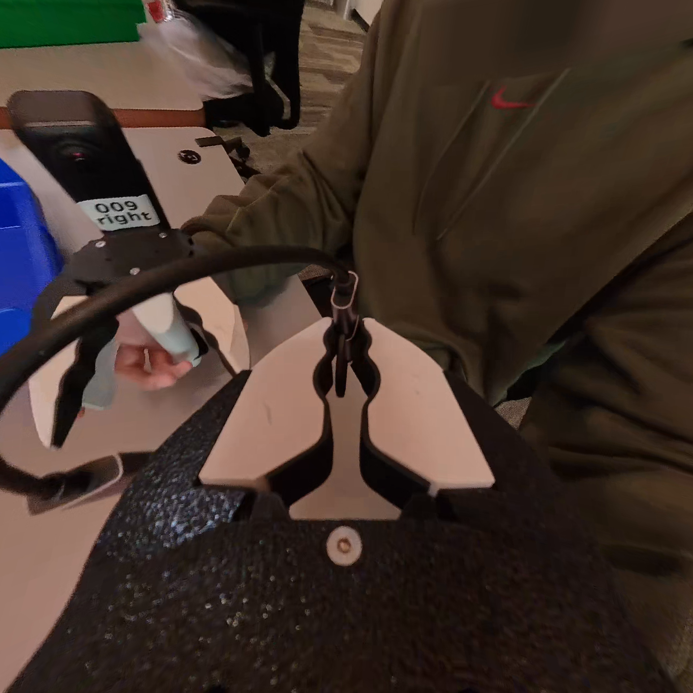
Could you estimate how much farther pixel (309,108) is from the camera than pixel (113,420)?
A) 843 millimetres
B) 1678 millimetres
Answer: B)
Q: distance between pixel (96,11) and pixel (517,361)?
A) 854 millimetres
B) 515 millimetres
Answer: A)
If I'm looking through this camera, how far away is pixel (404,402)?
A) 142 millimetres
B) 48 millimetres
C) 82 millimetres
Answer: C)
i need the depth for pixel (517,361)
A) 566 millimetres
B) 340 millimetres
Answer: B)
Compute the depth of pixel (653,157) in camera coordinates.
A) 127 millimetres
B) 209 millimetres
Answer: B)
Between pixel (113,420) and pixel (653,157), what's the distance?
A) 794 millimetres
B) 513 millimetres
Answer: B)
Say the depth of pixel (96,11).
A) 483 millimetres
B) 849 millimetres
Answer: A)
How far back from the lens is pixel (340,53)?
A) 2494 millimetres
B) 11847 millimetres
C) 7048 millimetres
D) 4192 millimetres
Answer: A)
